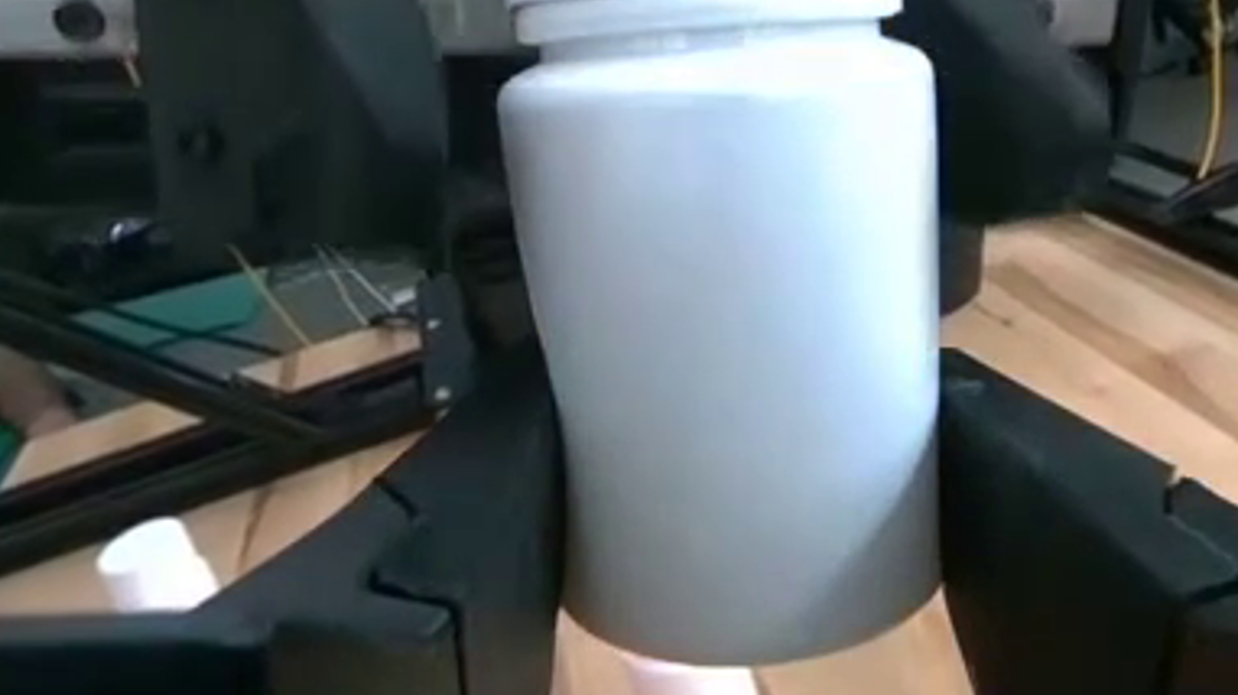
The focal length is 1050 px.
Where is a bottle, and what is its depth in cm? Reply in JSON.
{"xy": [716, 238], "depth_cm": 8.2}
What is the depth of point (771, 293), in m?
0.083
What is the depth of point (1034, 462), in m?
0.078
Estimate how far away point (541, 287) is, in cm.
9.1
